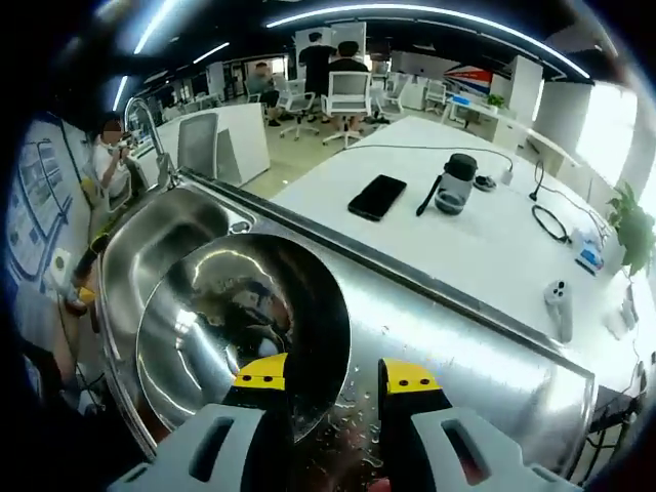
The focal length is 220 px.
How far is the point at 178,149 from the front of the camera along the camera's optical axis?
84.5 centimetres

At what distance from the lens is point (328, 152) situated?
7.671 ft

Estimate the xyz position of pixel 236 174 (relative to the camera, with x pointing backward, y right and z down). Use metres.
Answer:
(-1.794, -0.973, -0.737)

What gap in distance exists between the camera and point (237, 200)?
391 millimetres

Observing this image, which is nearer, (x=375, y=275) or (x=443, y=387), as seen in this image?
(x=443, y=387)

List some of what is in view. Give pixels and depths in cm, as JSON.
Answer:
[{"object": "wet steel drainboard", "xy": [461, 349], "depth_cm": 20.8}, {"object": "white table", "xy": [492, 256], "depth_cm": 35.5}, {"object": "sink", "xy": [169, 241], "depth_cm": 51.4}]

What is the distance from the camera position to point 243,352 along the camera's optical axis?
0.184 meters

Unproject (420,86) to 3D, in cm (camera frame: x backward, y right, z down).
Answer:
(-363.1, 185.3, -380.0)

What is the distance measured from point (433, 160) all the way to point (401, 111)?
2544 millimetres

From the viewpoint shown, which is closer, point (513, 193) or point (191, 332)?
point (191, 332)

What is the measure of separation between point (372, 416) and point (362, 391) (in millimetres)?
31

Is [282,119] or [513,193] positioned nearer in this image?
[513,193]

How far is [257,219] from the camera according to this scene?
1.163 ft

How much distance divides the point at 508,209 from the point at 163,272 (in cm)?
97.8

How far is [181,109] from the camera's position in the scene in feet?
13.357

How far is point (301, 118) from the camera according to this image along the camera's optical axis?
302.4 centimetres

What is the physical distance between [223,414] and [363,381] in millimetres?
176

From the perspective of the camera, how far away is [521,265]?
338 millimetres
